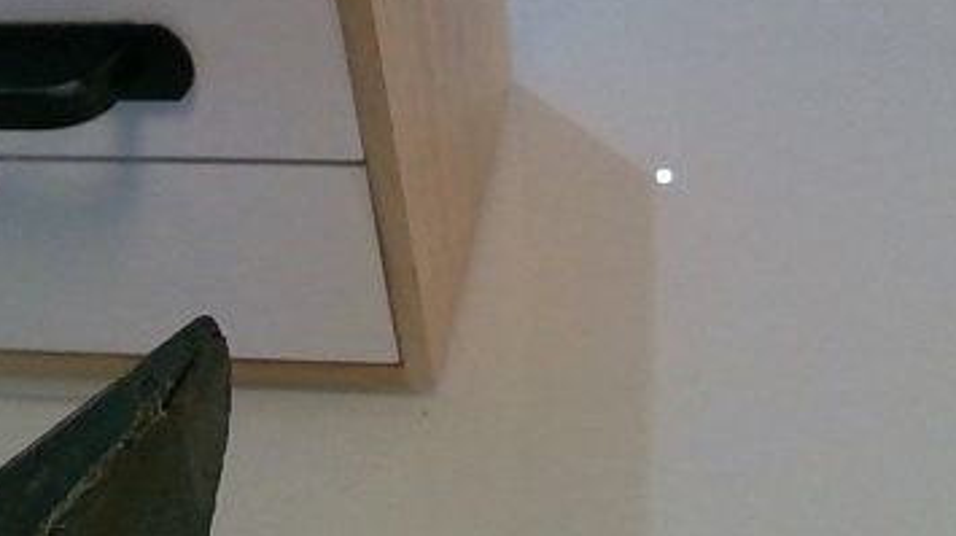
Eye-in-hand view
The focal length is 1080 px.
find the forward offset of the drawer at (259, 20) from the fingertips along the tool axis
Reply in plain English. For the fingertips to be even with the drawer at (259, 20), the arm must advance 24 cm.
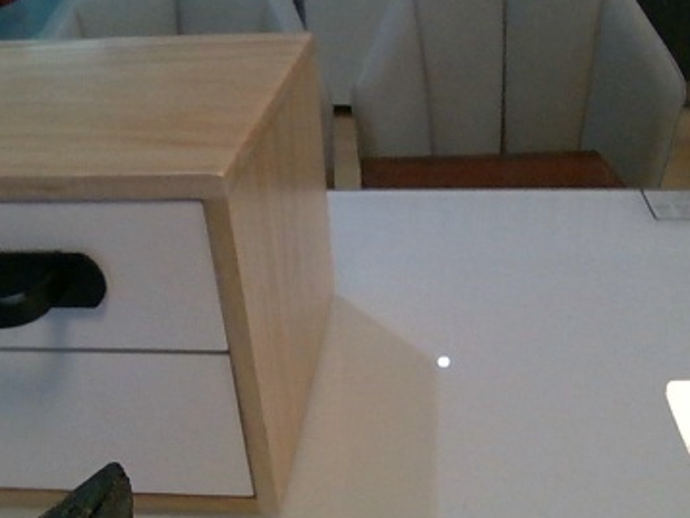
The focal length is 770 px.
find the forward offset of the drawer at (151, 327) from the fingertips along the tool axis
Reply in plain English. For the fingertips to be even with the drawer at (151, 327), the arm must advance 24 cm.
